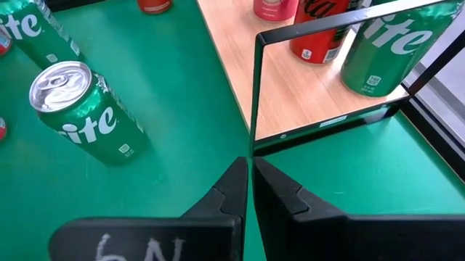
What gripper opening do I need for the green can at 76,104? 6.2 cm
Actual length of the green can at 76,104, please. 12.8 cm
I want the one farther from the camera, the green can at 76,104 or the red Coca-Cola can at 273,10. the red Coca-Cola can
